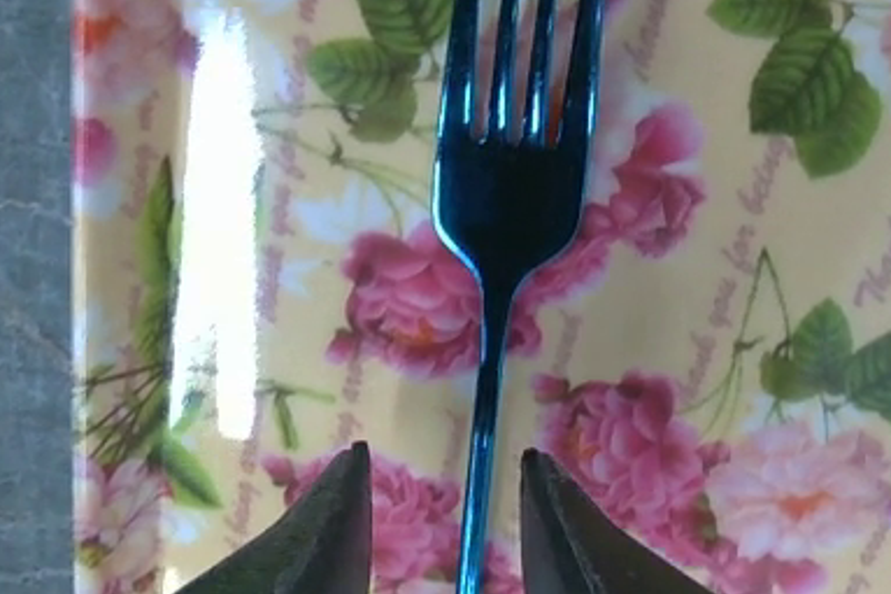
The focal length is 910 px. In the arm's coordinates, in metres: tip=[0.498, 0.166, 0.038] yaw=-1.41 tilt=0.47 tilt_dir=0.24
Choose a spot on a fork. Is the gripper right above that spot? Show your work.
Fork: at (510, 178)
Going straight down, the gripper lands at: (449, 422)
Offset right in the image: about 0.010 m
Offset up in the image: about 0.046 m
Image right, in the arm's axes = (cos(yaw), sin(yaw)) = (cos(-1.41), sin(-1.41)) = (0.160, -0.987)
Image up, in the arm's axes = (-sin(yaw), cos(yaw)) = (0.987, 0.160)
Move = offset right * image right + offset up * image up = 0.010 * (0.160, -0.987) + 0.046 * (0.987, 0.160) = (0.047, -0.003) m
Target = tip + move = (0.498, 0.166) + (0.047, -0.003) = (0.545, 0.163) m
Distance to move = sqrt(0.047^2 + (-0.003)^2) = 0.047 m
Lined up (within 0.02 m)? 0.047 >= 0.02, so no
